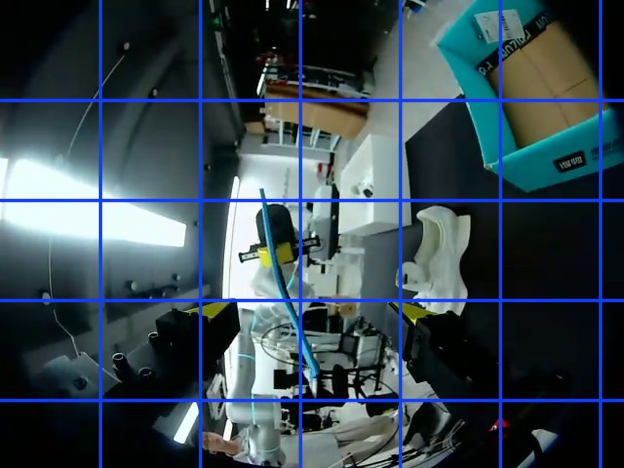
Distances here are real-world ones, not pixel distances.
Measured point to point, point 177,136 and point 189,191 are 4.4ft apart.
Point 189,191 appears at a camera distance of 12.7ft.
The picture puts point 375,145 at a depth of 2.0ft.
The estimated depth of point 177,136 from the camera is 9.5ft.
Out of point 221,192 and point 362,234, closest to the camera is point 362,234.
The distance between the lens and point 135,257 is 7.1ft.
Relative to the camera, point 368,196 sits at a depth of 2.8ft.
